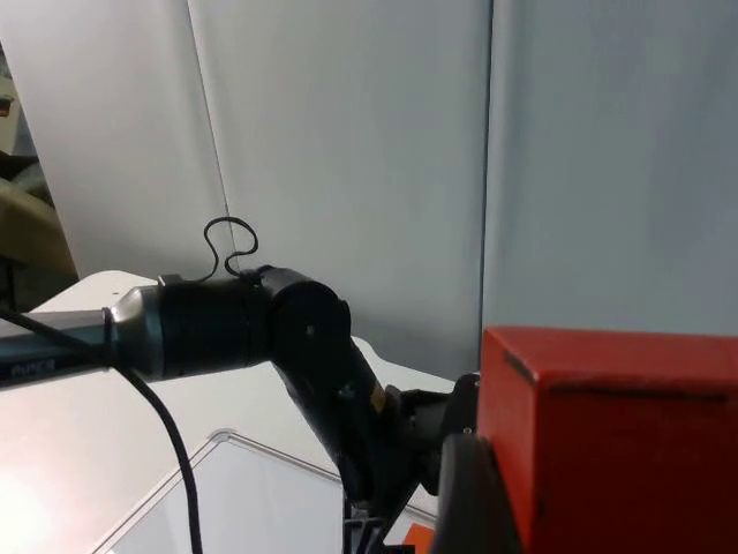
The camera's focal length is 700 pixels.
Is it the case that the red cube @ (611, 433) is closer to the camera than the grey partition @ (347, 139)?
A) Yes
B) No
A
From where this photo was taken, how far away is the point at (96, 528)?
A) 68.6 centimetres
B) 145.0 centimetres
A
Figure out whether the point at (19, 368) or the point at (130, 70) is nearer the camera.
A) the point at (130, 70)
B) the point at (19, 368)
B
